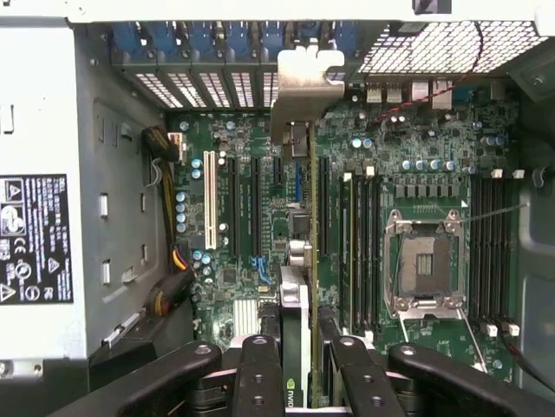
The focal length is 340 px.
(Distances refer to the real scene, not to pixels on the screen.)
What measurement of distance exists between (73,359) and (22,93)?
134mm

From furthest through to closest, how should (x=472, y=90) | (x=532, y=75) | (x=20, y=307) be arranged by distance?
1. (x=472, y=90)
2. (x=532, y=75)
3. (x=20, y=307)

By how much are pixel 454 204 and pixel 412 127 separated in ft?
0.272

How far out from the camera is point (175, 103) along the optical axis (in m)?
0.286

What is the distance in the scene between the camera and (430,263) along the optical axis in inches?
12.63

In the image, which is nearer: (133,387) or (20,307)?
(133,387)

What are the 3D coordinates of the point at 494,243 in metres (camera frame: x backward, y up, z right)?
(-0.318, -0.029, 0.205)

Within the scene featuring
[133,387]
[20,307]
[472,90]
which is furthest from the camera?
[472,90]

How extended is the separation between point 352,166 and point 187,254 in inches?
6.63

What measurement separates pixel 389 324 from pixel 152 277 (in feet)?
0.719

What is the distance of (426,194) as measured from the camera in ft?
1.037

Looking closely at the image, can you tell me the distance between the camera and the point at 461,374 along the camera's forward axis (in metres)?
0.088

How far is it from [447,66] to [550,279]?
0.660ft

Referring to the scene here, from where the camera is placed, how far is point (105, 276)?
19.3 centimetres

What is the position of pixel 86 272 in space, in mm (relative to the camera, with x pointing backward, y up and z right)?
(-174, -30, -98)

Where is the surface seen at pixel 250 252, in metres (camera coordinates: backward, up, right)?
(-0.316, -0.036, -0.024)

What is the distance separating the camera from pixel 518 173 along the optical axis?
29.9cm

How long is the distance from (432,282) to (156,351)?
0.815 ft

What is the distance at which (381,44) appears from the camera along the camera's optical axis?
0.744 ft

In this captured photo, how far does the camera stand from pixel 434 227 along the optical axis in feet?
1.045

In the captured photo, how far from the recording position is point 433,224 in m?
0.318

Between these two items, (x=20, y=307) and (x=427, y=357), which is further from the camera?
(x=20, y=307)

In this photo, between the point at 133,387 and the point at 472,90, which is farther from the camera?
the point at 472,90
